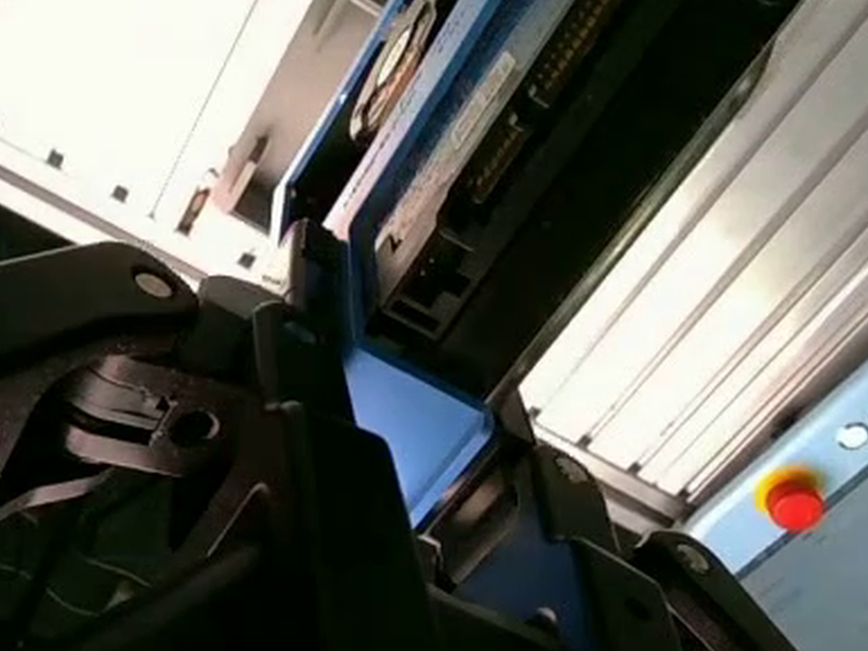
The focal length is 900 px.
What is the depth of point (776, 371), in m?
0.533
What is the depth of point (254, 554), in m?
0.087
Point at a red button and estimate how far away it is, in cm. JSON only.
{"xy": [796, 507], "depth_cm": 51.3}
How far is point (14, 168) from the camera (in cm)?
50.0
